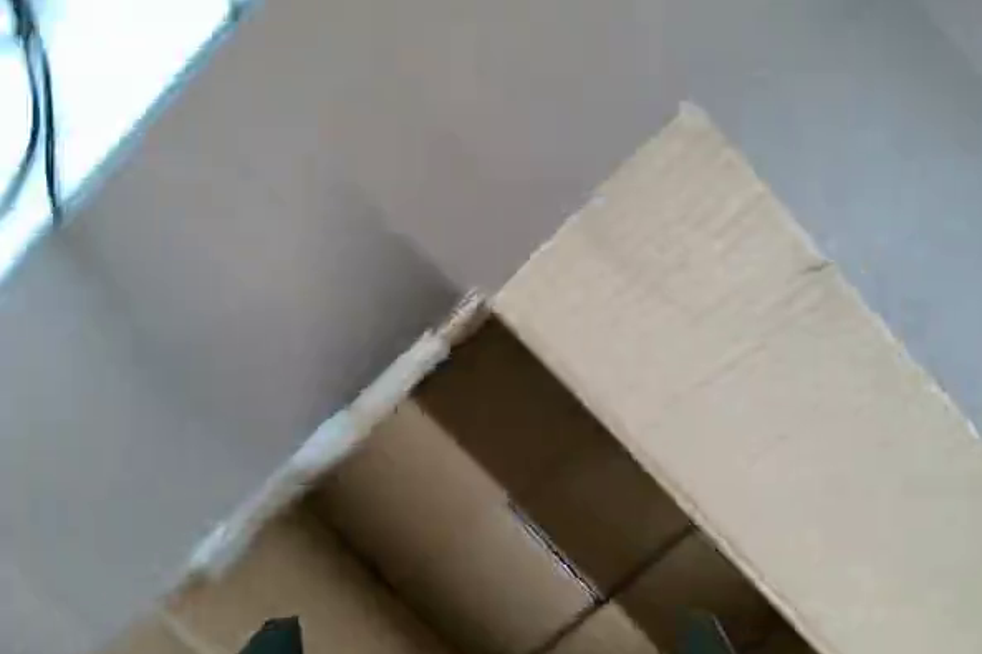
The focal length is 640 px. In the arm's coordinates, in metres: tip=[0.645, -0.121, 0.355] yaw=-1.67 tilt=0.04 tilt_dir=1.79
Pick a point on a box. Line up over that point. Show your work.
Box: at (674, 424)
Going straight down, the gripper lands at: (538, 409)
Error right in the image ≈ 0.067 m
Error up in the image ≈ 0.024 m, ignoring height (the point only appears below the landing spot because of the viewpoint)
Image right, in the arm's axes = (cos(yaw), sin(yaw)) = (cos(-1.67), sin(-1.67)) = (-0.099, -0.995)
Image up, in the arm's axes = (-sin(yaw), cos(yaw)) = (0.995, -0.099)
Move = error right × image right + error up × image up = 0.067 × (-0.099, -0.995) + 0.024 × (0.995, -0.099) = (0.017, -0.069) m
New position = tip + move = (0.645, -0.121) + (0.017, -0.069) = (0.662, -0.190) m
Distance to move = √(0.017² + (-0.069)²) = 0.071 m
Lined up before moving (within 0.02 m)? 0.071 ≥ 0.02, so no
